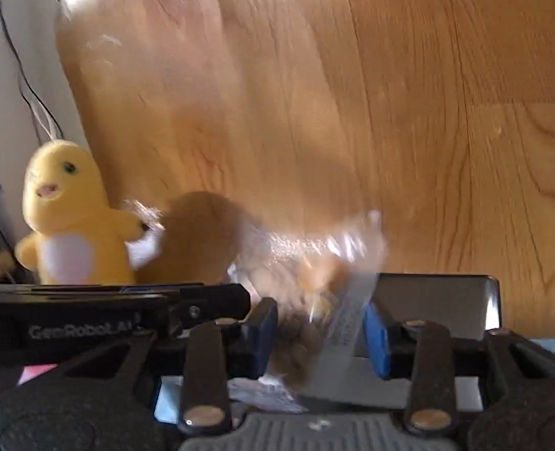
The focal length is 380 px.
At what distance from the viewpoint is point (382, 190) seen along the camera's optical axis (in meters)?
0.354

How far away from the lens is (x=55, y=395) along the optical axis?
0.058m

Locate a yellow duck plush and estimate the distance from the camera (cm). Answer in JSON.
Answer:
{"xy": [65, 225], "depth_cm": 42.2}

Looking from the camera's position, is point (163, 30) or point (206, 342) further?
point (163, 30)

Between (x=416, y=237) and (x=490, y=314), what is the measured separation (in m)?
0.153

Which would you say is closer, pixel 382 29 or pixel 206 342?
pixel 206 342

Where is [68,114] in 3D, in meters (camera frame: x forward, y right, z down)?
(0.616, -0.392, -0.200)

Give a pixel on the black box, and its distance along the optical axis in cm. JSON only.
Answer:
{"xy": [435, 297], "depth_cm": 23.6}

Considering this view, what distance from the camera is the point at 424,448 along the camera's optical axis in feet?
0.157

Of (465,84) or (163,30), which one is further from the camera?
(163,30)

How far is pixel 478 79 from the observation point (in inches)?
10.28

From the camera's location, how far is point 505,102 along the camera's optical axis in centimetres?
25.6

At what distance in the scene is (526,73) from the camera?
23.5 cm

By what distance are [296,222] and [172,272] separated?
7.70 inches

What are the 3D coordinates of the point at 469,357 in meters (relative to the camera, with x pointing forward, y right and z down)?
(0.079, 0.045, 0.032)

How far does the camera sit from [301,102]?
362 millimetres

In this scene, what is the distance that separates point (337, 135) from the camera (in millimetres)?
355

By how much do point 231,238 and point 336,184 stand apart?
15.6 cm

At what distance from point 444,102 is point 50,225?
452mm

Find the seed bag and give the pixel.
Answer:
(312, 297)
